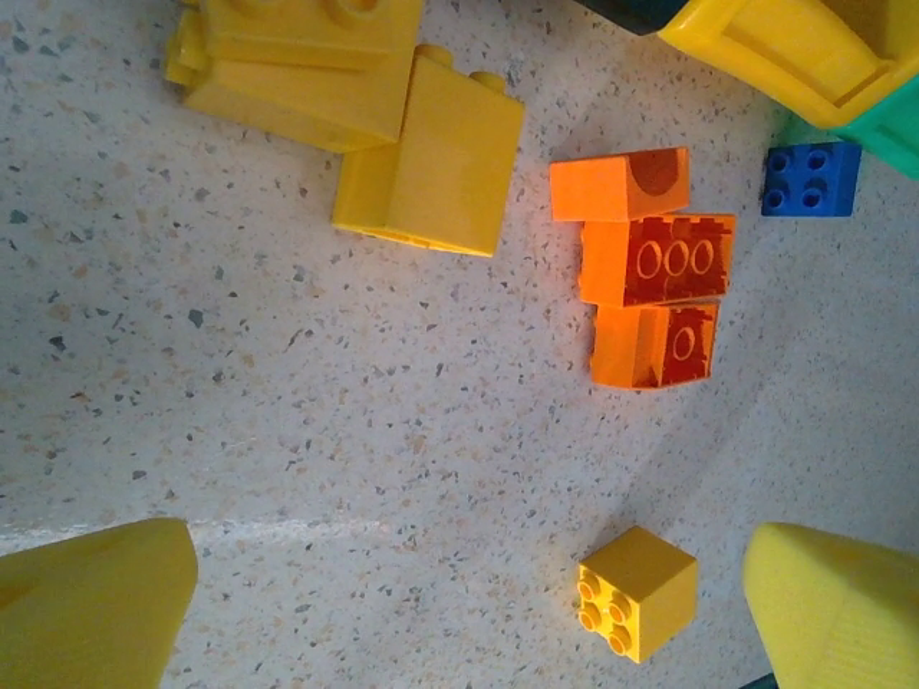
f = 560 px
which way to nudge the arm for the blue brick at column 812, row 178, left or right
Reply in plain English.
Answer: right
Before grasping the small yellow brick at column 638, row 590, what lateral and vertical alignment move is needed? Reply in plain English.
Answer: The offset is 0.069 m right and 0.116 m down.
how far forward must the claw go to be level with the small yellow brick at column 638, row 590
Reply in plain English.
Answer: Close to 0.087 m.
How deep is the blue brick at column 812, row 178 relative to the fingertips, in the gripper's pointing direction? Reply in plain English.
Answer: Close to 0.188 m.
How should the TCP move vertically in its camera image, up or down, to point straight at the blue brick at column 812, row 178? Reply in plain English.
Answer: Needs to go up.
